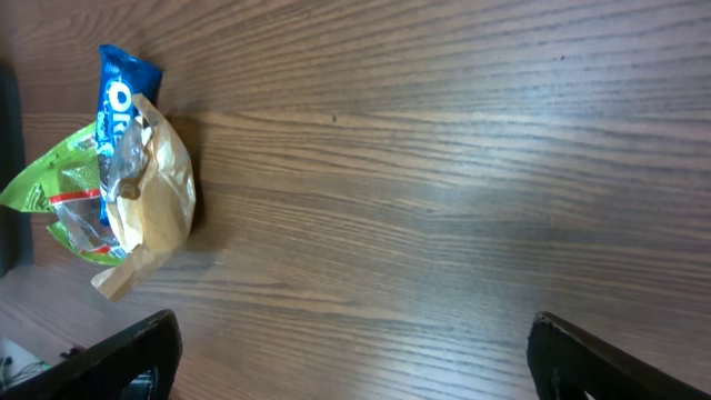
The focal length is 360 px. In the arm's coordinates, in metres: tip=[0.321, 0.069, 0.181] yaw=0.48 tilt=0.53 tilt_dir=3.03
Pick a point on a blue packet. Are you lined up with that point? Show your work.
Blue packet: pixel (131, 76)
Spot straight below the gripper: (467, 212)
Error right in the image ≈ -0.343 m
Error up in the image ≈ 0.121 m
Image right, in the arm's axes = (cos(yaw), sin(yaw)) = (cos(0.48), sin(0.48)) = (0.887, 0.462)
Image up, in the arm's axes = (-sin(yaw), cos(yaw)) = (-0.462, 0.887)
Move = error right × image right + error up × image up = -0.343 × (0.887, 0.462) + 0.121 × (-0.462, 0.887) = (-0.360, -0.051) m
Goal = tip + move = (0.321, 0.069) + (-0.360, -0.051) = (-0.039, 0.018) m
Distance to move = √((-0.360)² + (-0.051)²) = 0.364 m
Lined up (within 0.02 m)? 0.364 ≥ 0.02, so no
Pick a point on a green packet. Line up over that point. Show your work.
Green packet: pixel (56, 185)
Spot straight below the gripper: (467, 212)
Error right in the image ≈ -0.431 m
Error up in the image ≈ 0.004 m
Image right, in the arm's axes = (cos(yaw), sin(yaw)) = (cos(0.48), sin(0.48)) = (0.887, 0.462)
Image up, in the arm's axes = (-sin(yaw), cos(yaw)) = (-0.462, 0.887)
Move = error right × image right + error up × image up = -0.431 × (0.887, 0.462) + 0.004 × (-0.462, 0.887) = (-0.384, -0.196) m
Goal = tip + move = (0.321, 0.069) + (-0.384, -0.196) = (-0.063, -0.127) m
Distance to move = √((-0.384)² + (-0.196)²) = 0.431 m
Lined up before the move (within 0.02 m)? 0.431 ≥ 0.02, so no
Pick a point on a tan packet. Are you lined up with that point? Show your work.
Tan packet: pixel (151, 210)
Spot straight below the gripper: (467, 212)
Error right in the image ≈ -0.278 m
Error up in the image ≈ -0.012 m
Image right, in the arm's axes = (cos(yaw), sin(yaw)) = (cos(0.48), sin(0.48)) = (0.887, 0.462)
Image up, in the arm's axes = (-sin(yaw), cos(yaw)) = (-0.462, 0.887)
Move = error right × image right + error up × image up = -0.278 × (0.887, 0.462) + (-0.012) × (-0.462, 0.887) = (-0.241, -0.139) m
Goal = tip + move = (0.321, 0.069) + (-0.241, -0.139) = (0.080, -0.070) m
Distance to move = √((-0.241)² + (-0.139)²) = 0.278 m
Lined up (within 0.02 m)? 0.278 ≥ 0.02, so no
